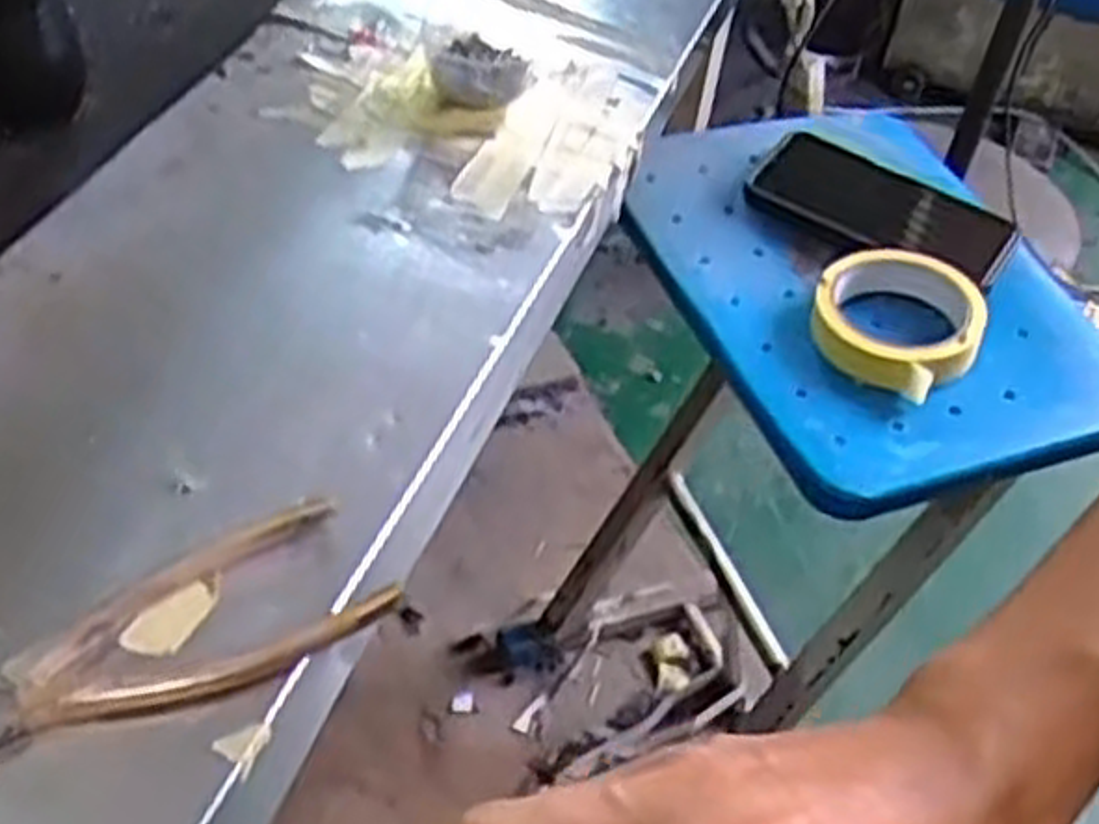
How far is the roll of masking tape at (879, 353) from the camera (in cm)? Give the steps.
Endpoints: (809, 321), (988, 321)
Actual size ≈ 10.1 cm
Size in pixels = 988 - 809 = 179 px
Focal length ≈ 1330 px
Distance = focal length * actual size / size in pixels = 1330 * 10.1 / 179 = 75.0 cm
